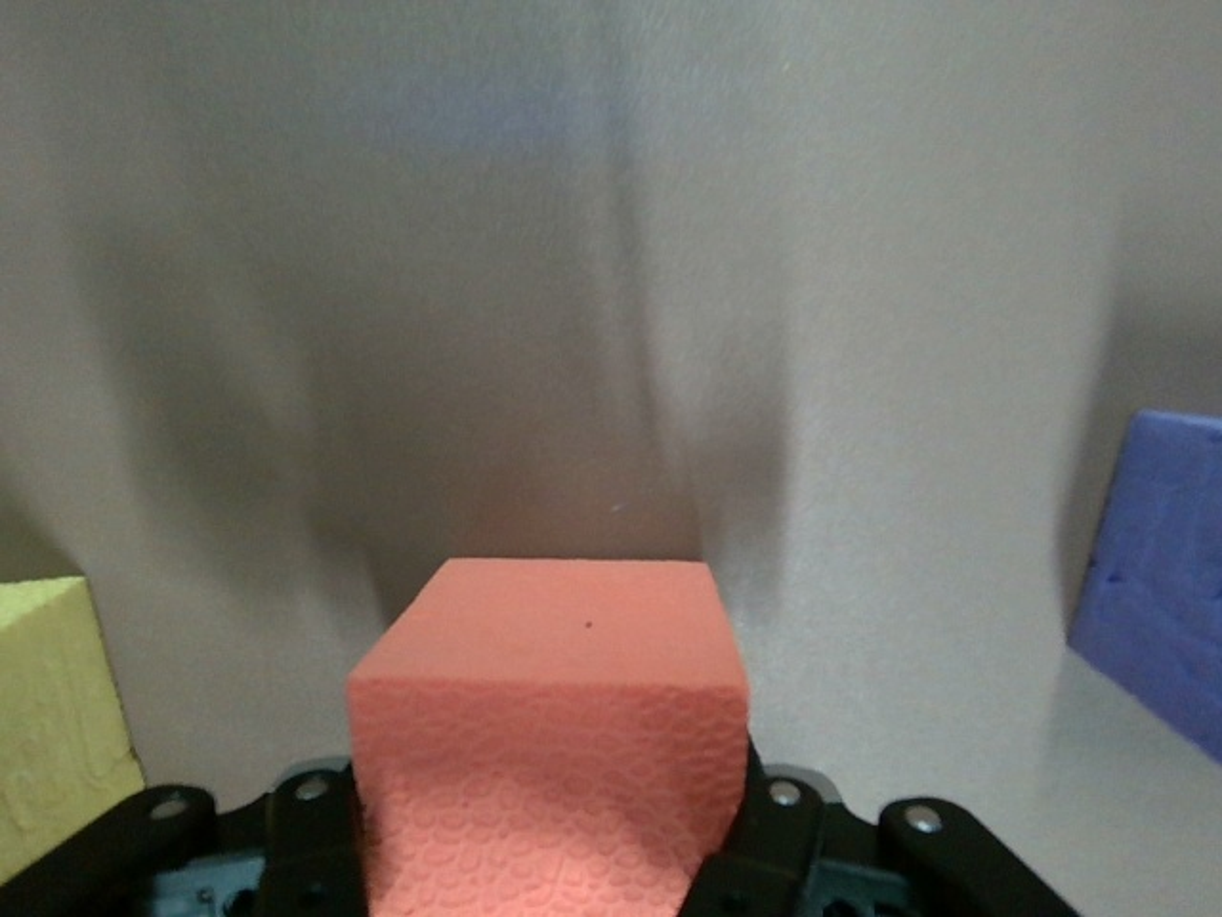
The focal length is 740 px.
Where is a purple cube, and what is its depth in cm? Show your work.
Position in the image: (1154, 574)
Edge pixels: (1143, 411), (1143, 705)
Apparent size = 705 − 411 = 294 px
Physical size ≈ 6.2 cm
Distance from the camera = focal length × physical size / apparent size = 740 × 6.2 / 294 = 15.6 cm
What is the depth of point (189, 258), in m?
0.149
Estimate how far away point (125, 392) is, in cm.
15.6
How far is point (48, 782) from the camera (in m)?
0.154
